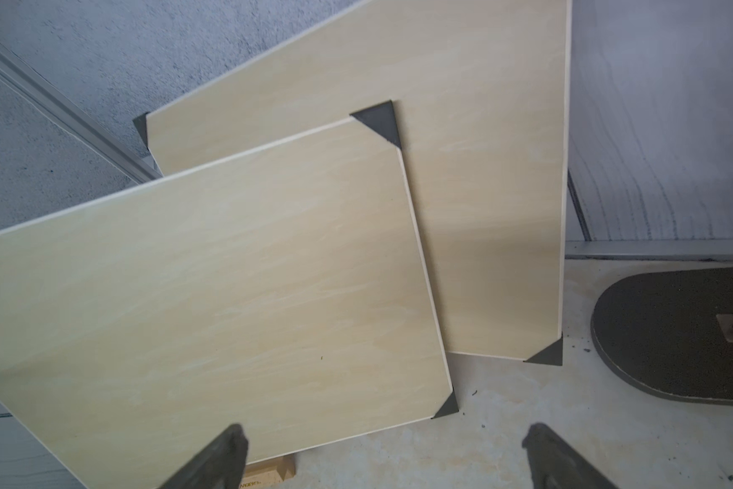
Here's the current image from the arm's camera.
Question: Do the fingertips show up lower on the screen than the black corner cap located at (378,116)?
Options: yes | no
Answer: yes

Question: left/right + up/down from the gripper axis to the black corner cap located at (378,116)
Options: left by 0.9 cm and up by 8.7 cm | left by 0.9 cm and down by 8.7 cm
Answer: left by 0.9 cm and up by 8.7 cm

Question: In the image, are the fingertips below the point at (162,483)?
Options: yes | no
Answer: no

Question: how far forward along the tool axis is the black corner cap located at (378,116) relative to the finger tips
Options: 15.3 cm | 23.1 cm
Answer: 15.3 cm

